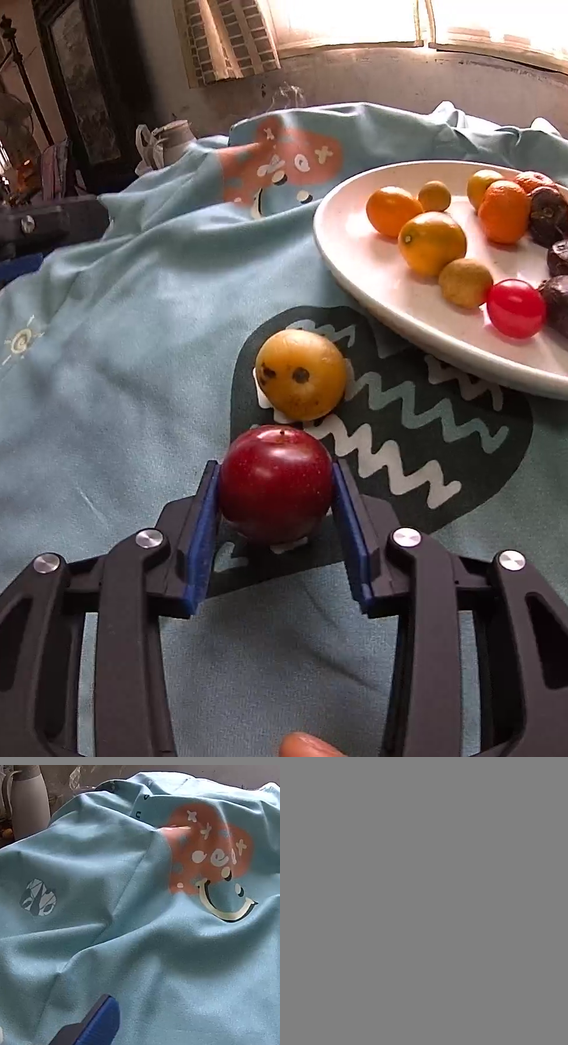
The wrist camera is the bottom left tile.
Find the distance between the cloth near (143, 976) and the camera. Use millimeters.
205 mm
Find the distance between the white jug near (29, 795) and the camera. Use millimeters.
773 mm
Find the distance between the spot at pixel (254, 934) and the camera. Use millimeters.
239 mm
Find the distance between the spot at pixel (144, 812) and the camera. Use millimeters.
360 mm
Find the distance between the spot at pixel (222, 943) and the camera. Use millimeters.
225 mm
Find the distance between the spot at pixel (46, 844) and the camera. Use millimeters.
314 mm
